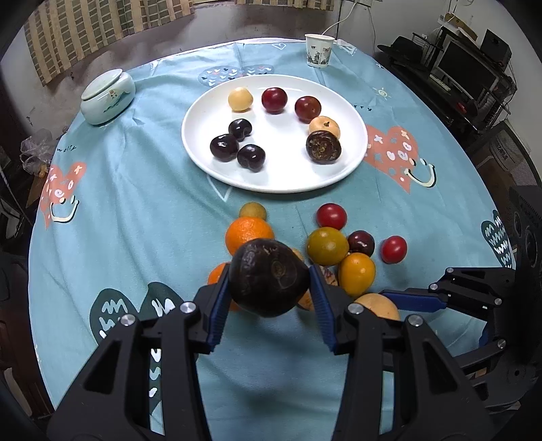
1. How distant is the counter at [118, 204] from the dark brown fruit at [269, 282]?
Around 0.237 meters.
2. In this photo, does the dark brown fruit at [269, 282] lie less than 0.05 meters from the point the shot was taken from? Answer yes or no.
No.
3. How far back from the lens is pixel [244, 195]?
That's 0.233 meters.
